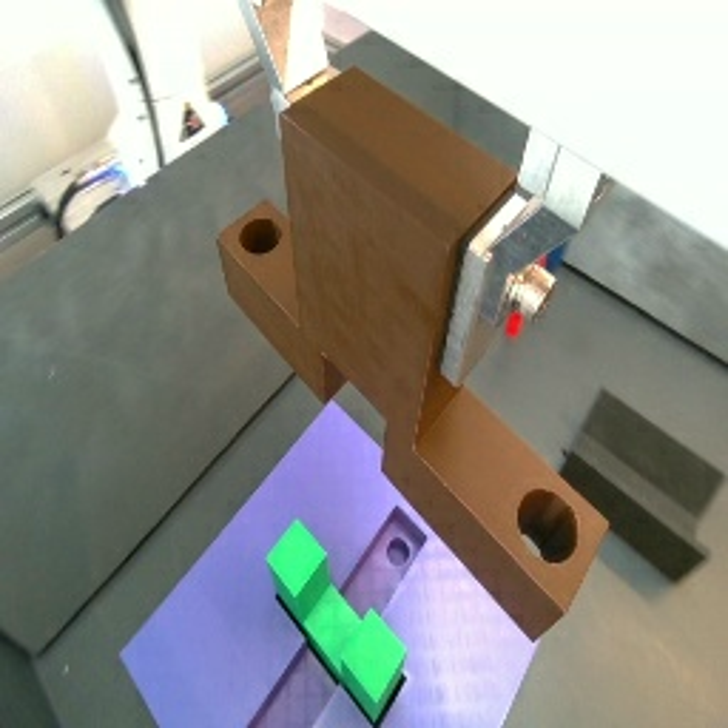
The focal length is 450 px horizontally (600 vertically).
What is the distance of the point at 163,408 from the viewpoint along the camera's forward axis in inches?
16.81

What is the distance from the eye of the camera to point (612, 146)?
0.215ft

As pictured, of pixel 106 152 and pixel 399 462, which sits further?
pixel 106 152

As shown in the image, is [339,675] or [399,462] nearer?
[399,462]

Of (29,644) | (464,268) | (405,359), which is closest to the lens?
(464,268)

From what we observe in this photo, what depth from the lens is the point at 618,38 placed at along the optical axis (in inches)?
2.33

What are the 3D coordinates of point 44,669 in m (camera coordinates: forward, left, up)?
(0.371, 0.262, -0.191)

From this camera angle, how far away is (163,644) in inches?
12.98

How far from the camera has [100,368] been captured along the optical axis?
39.6cm

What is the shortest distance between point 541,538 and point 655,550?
294 mm

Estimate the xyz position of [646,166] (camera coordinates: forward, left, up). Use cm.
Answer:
(6.4, -4.2, 2.2)

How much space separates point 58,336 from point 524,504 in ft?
1.263

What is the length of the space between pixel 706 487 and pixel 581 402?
4.87 inches

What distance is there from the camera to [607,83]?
0.205 feet

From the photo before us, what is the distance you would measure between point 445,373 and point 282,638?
25.4 centimetres

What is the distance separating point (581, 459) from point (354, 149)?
0.364 meters

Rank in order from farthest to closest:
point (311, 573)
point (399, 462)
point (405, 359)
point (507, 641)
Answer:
point (507, 641)
point (311, 573)
point (399, 462)
point (405, 359)

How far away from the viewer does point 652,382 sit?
0.502m

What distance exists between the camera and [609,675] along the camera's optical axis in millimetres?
363

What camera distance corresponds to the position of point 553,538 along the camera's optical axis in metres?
0.173

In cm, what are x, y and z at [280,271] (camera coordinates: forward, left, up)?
(20.9, 3.5, 3.4)

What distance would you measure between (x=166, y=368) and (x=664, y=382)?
538 mm

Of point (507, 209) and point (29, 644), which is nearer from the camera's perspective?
point (507, 209)
